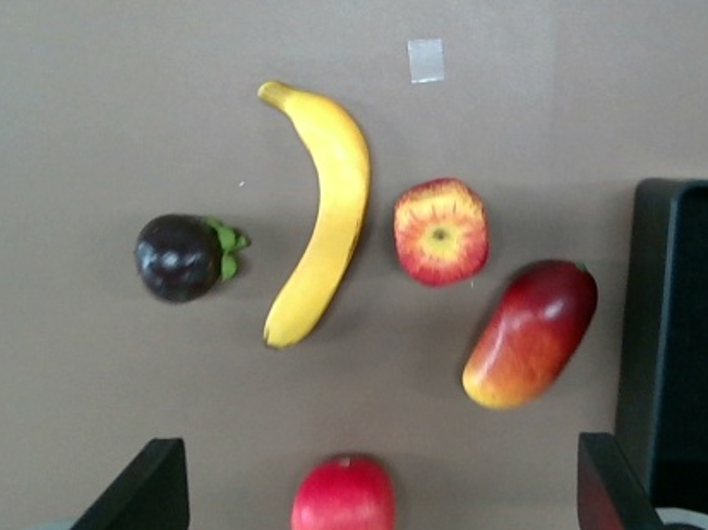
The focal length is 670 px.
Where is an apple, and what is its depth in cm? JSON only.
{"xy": [345, 501], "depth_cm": 46.3}
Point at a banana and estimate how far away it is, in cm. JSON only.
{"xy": [330, 132], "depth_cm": 45.5}
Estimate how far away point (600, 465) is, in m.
0.132
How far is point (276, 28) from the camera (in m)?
0.471
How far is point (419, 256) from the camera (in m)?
0.436
